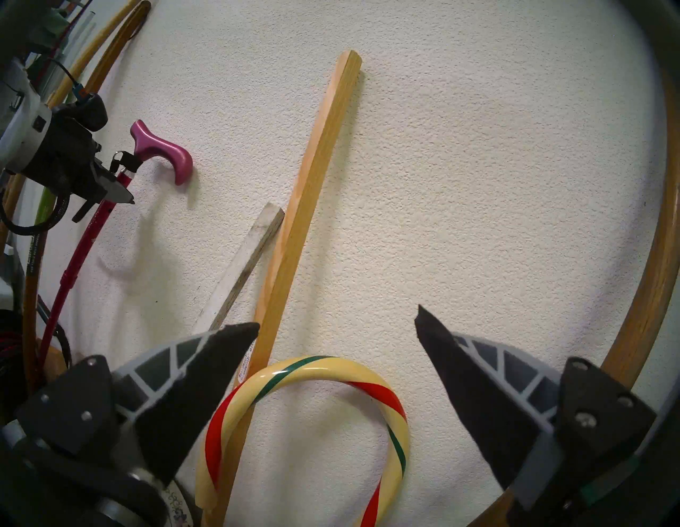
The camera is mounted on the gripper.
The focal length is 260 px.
the candy-cane stick seen at (305, 371) camera depth	9 inches.
the surface at (533, 93) ↔ the candy-cane stick seen at (305, 371) distance	14 inches.
the surface at (91, 187) observed depth	9 inches.
